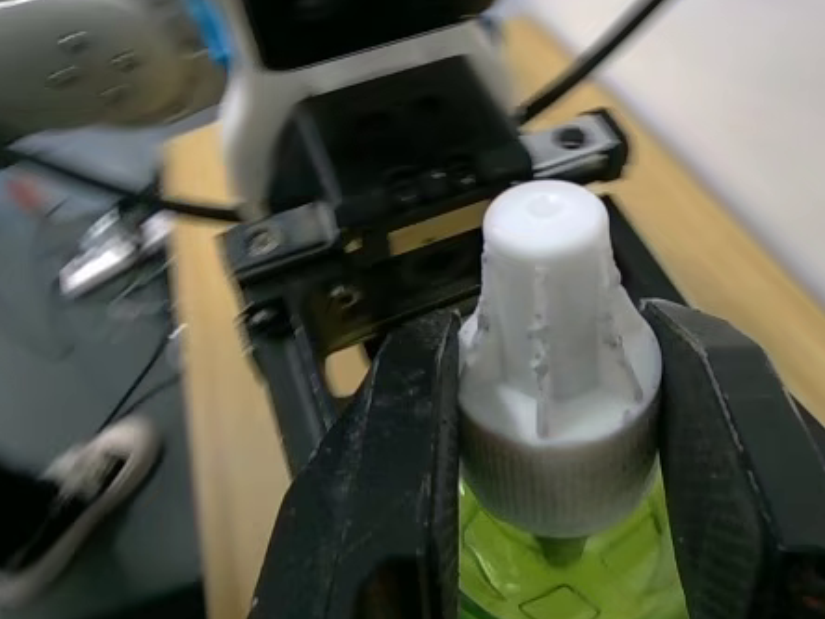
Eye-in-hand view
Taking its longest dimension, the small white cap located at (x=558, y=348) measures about 4.3 cm.
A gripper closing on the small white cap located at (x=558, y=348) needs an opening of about 2.3 cm.
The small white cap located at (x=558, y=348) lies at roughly 8.0 cm from the camera.
